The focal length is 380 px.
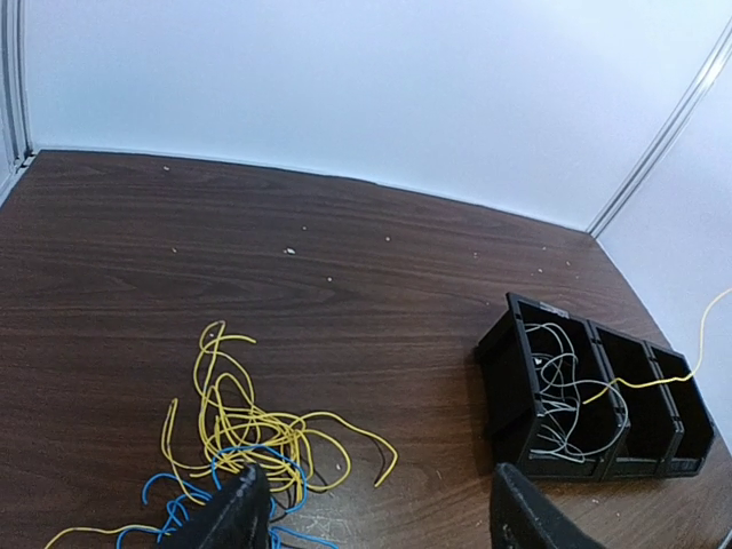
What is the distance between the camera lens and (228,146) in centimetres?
51.1

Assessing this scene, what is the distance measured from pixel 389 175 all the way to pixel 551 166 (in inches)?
13.51

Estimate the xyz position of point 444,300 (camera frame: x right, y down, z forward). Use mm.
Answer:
(82, 17, 458)

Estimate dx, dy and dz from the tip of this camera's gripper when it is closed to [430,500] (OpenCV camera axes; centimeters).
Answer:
(4.3, 12.1, 18.4)

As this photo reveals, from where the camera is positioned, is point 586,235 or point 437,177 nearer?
point 437,177

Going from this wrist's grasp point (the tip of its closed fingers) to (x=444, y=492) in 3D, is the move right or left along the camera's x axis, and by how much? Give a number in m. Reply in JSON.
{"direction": "right", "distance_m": 0.056}

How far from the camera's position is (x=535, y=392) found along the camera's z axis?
29.2 centimetres

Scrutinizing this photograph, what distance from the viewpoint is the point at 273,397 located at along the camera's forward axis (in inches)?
11.62

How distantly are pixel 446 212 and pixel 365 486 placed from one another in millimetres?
457

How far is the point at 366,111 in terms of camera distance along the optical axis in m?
0.528

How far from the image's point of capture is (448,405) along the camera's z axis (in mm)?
351

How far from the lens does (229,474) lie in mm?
239

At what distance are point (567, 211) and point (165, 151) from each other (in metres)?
0.822

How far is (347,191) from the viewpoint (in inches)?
21.52

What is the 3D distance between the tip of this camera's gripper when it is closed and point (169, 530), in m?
0.199

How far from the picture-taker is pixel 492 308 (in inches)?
18.94

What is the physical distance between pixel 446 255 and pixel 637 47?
56.6 cm

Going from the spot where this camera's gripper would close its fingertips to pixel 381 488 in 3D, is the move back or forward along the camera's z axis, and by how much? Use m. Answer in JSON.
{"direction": "forward", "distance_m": 0.179}

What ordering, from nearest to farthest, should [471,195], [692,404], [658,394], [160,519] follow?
1. [160,519]
2. [658,394]
3. [692,404]
4. [471,195]

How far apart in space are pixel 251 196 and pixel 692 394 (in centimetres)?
67.1

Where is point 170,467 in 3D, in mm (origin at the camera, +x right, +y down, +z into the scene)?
(-144, 127, 224)

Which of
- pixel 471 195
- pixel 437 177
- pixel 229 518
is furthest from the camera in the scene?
pixel 471 195

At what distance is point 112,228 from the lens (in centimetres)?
34.3

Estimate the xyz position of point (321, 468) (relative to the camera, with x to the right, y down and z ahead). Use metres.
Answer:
(-0.041, 0.138, 0.268)

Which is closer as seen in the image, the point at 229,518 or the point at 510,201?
the point at 229,518

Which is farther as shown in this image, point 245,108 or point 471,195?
point 471,195

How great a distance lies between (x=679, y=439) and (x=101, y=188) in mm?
749
